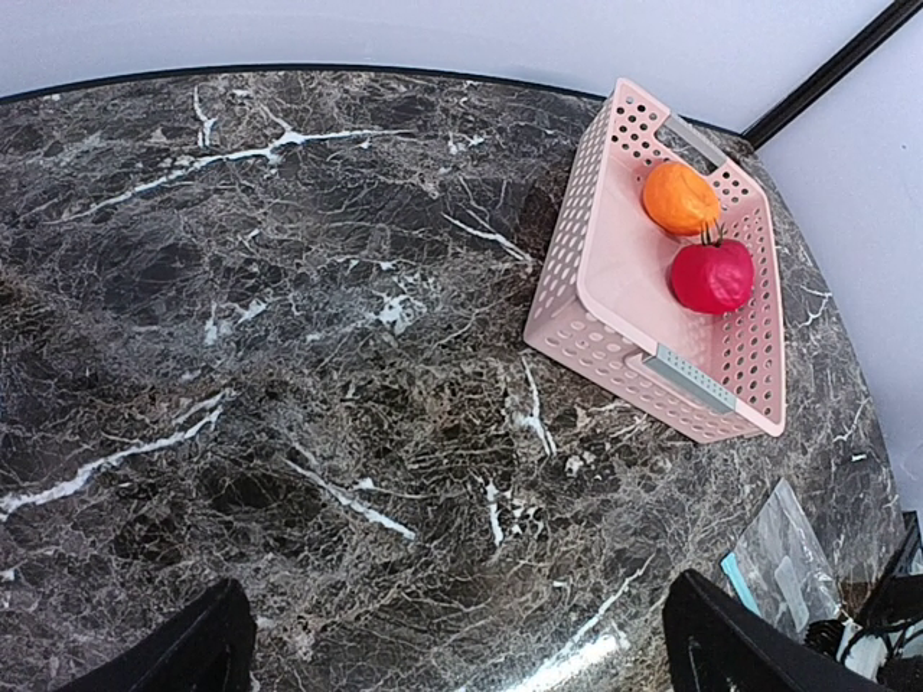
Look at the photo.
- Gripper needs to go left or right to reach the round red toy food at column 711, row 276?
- I'd say right.
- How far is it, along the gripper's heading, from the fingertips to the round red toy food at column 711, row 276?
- The round red toy food at column 711, row 276: 0.310 m.
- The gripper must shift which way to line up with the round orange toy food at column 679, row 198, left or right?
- Right, that's it.
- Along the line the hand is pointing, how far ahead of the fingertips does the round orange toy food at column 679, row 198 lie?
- 0.375 m.
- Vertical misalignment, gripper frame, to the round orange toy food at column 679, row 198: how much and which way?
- Offset is 0.047 m up.
